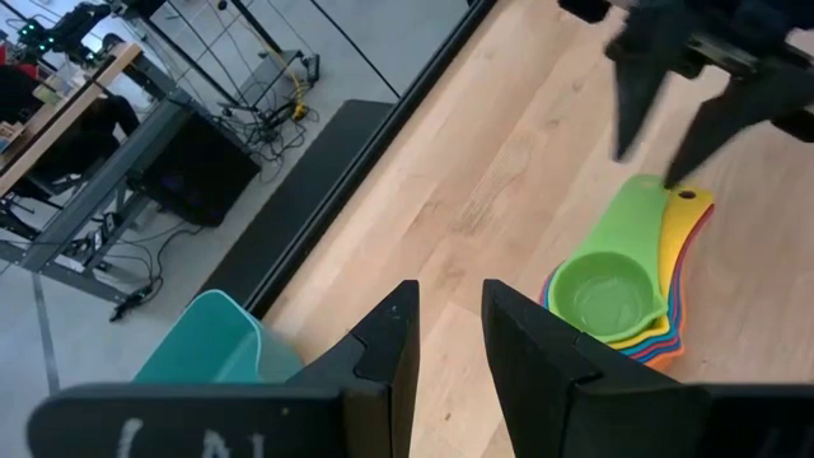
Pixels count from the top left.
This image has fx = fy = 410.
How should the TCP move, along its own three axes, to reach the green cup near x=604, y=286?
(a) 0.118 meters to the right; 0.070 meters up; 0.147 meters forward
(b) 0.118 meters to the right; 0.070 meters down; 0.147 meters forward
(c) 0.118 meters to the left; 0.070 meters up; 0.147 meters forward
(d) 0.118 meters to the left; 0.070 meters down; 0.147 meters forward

(b) 0.118 meters to the right; 0.070 meters down; 0.147 meters forward

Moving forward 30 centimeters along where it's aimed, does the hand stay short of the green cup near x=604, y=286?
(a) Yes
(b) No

(b) No

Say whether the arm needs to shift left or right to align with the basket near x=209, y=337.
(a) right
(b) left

(b) left

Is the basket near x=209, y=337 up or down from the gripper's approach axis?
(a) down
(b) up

(a) down

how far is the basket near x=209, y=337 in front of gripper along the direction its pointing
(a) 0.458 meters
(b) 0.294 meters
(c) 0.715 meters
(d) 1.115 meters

(b) 0.294 meters

